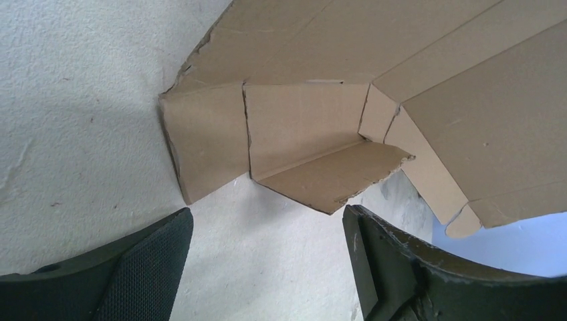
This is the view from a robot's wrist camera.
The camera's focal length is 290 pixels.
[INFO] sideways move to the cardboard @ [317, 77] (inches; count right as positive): 1.3
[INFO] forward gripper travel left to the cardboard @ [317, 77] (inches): 4.7
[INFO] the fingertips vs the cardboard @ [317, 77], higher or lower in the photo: lower
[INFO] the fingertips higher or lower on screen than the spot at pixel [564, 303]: higher
